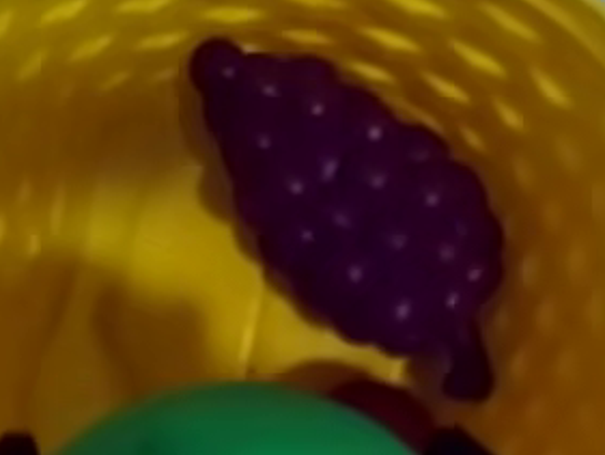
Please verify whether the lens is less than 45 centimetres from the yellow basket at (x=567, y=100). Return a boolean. true
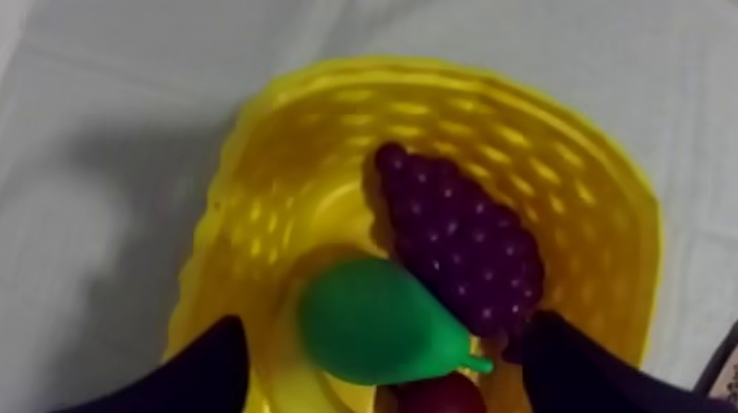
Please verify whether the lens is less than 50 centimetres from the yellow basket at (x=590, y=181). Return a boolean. true
